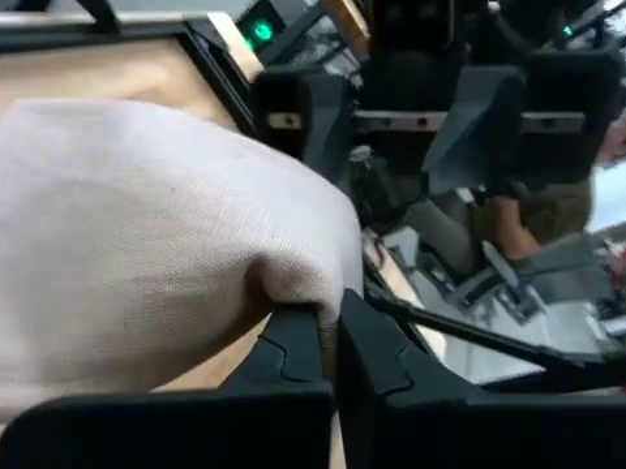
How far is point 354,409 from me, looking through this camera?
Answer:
74 millimetres
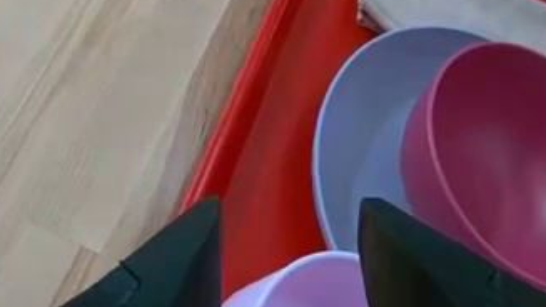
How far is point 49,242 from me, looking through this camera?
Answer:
282 millimetres
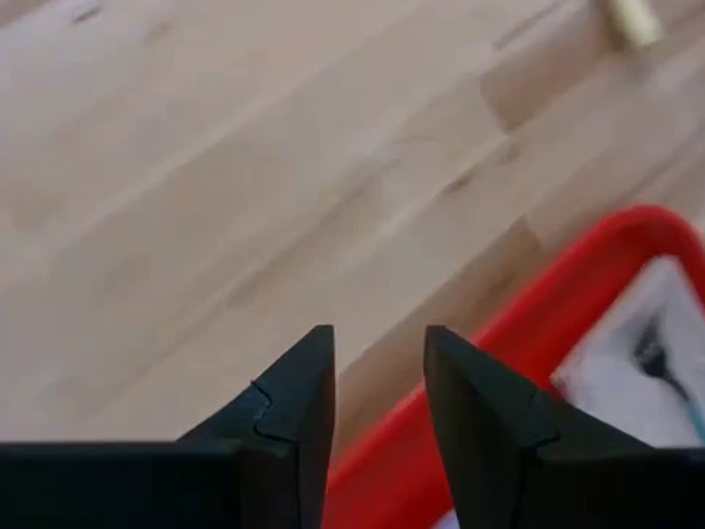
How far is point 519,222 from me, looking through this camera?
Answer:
291 millimetres
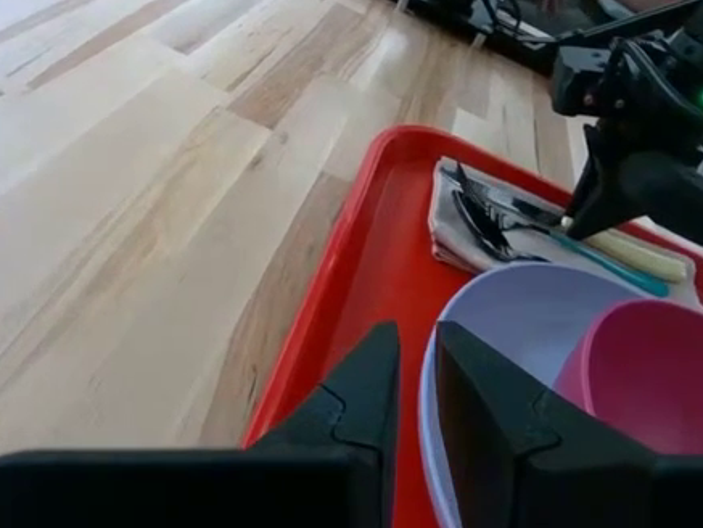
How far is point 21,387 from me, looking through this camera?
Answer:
214 millimetres
